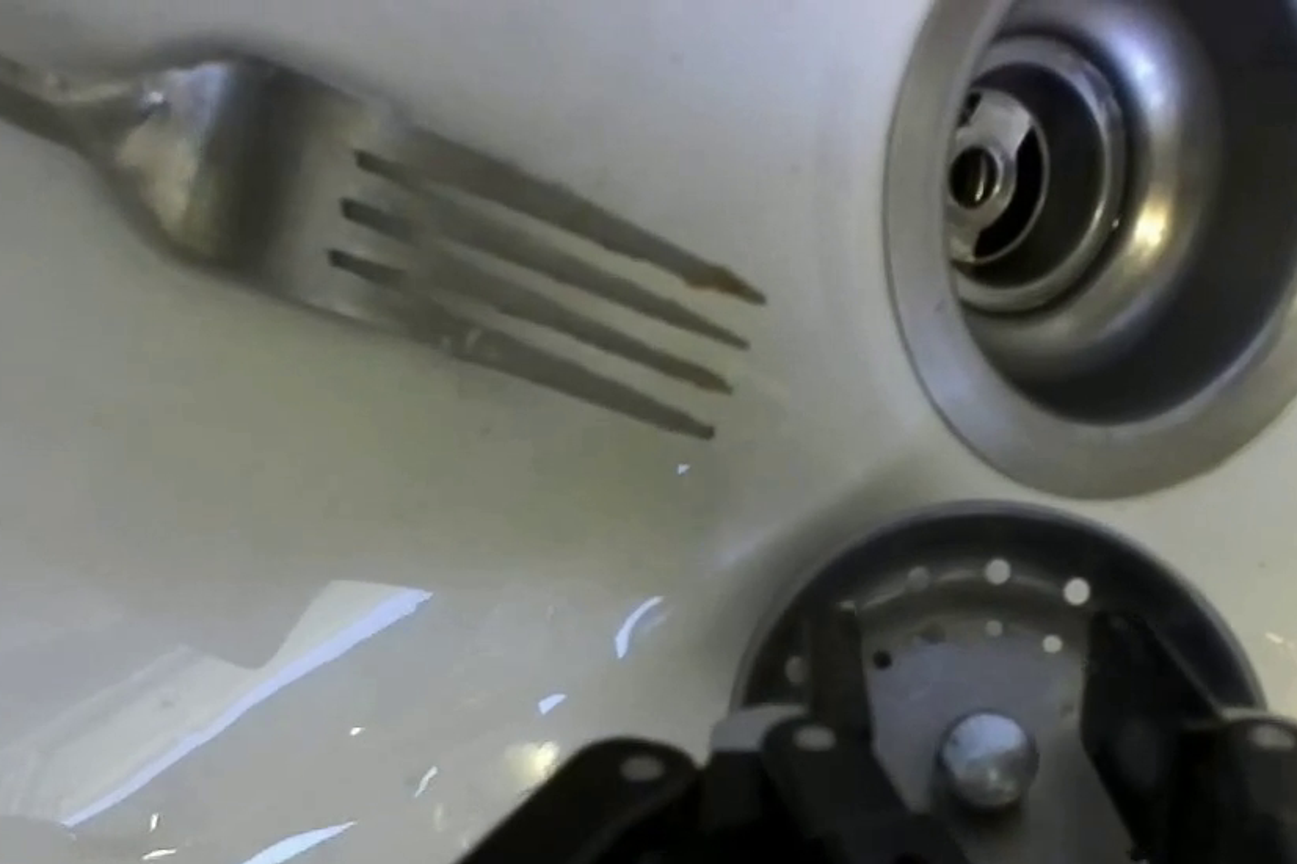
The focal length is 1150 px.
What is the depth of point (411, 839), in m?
0.181
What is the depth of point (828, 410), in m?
0.187
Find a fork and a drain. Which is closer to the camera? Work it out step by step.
Fork: at (284, 182), depth ≈ 14.0 cm
Drain: at (1140, 143), depth ≈ 21.6 cm
Comparison: 14.0 < 21.6
Closer: fork
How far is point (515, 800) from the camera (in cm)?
18.6
